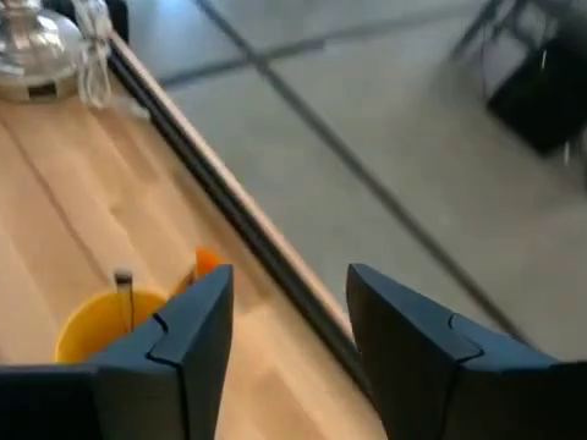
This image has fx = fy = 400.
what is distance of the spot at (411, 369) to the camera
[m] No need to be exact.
About 0.08 m from the camera.
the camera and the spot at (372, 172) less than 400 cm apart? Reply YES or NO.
YES
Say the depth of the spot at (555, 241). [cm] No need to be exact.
Maybe 203 cm.
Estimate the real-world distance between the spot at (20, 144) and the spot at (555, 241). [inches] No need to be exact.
Somewhere around 90 in.
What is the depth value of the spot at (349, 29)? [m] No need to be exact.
It's roughly 2.43 m from the lens.
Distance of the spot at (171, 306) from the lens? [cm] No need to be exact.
About 8 cm from the camera.
